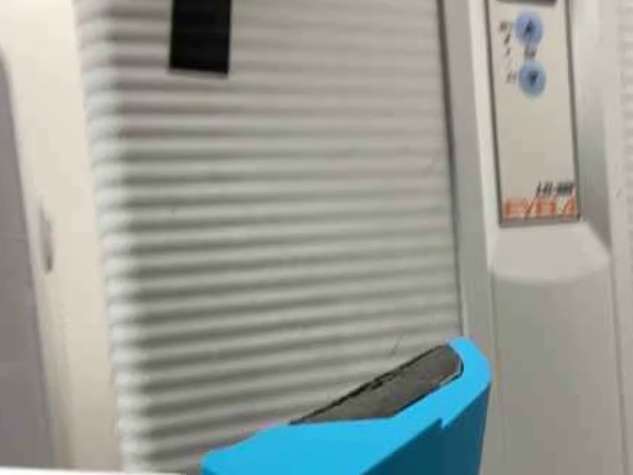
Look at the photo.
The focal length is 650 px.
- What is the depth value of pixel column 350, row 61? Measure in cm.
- around 19.0 centimeters
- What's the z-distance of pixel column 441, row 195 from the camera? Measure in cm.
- around 19.5 centimeters
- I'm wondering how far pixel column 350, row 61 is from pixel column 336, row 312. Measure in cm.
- around 7.2 centimeters
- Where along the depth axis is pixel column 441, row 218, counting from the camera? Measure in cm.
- around 19.5 centimeters
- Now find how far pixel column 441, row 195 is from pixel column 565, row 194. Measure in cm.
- around 4.2 centimeters
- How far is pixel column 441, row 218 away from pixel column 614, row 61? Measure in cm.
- around 7.7 centimeters
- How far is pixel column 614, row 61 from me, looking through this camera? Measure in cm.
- around 20.5 centimeters
